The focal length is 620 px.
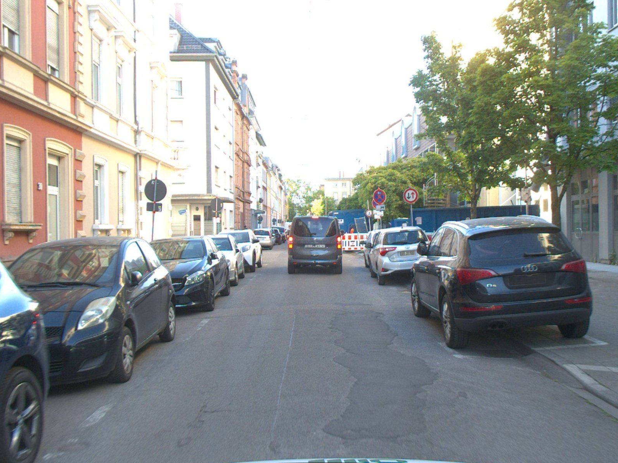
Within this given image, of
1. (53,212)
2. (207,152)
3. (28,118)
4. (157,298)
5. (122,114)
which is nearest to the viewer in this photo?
(157,298)

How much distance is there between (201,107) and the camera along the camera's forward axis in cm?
4225

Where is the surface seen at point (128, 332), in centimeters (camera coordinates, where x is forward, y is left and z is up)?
(676, 194, -103)

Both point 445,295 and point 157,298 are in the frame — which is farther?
point 445,295

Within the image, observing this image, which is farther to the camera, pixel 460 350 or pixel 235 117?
pixel 235 117

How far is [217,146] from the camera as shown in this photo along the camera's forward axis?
152ft

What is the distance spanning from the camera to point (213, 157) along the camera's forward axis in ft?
143

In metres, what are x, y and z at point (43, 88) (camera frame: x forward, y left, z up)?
(15.30, 6.45, 3.30)

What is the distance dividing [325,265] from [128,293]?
47.6ft

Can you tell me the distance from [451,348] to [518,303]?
3.73 feet

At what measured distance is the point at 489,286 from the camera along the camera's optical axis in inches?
304

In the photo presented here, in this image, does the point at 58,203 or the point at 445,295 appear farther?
the point at 58,203

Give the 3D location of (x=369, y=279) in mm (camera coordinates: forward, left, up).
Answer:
(18739, -1805, -1390)

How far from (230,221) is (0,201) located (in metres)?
40.8

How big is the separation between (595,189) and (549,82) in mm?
8575

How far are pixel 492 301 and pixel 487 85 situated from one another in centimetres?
921

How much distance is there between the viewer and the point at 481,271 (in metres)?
7.78

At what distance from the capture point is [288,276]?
64.9 feet

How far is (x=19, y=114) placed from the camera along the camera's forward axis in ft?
46.1

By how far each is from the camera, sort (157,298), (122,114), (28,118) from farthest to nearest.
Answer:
(122,114)
(28,118)
(157,298)

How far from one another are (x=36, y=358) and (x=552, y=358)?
222 inches

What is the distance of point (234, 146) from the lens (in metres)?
54.7

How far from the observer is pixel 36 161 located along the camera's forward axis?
14815 millimetres
